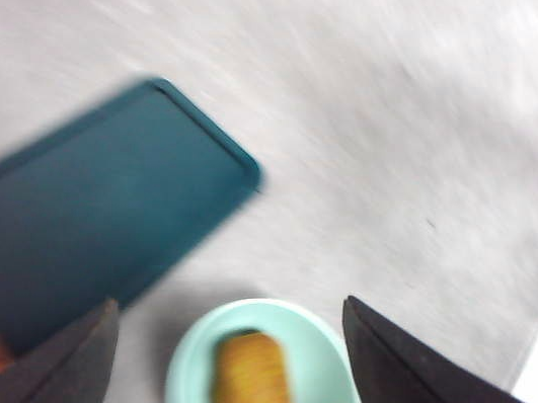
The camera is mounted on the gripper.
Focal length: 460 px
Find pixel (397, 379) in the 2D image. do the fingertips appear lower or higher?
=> Higher.
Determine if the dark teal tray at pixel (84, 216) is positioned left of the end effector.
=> Yes.
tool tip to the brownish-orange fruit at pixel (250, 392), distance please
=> Roughly 0.195 m.
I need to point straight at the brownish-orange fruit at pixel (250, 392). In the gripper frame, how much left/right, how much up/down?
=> 0.011 m to the right, 0.146 m down.
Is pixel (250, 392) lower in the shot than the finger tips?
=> Yes.
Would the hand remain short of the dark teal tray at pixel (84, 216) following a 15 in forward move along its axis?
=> No.
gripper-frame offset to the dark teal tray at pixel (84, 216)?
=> 0.120 m to the left, 0.070 m down, 0.237 m forward.
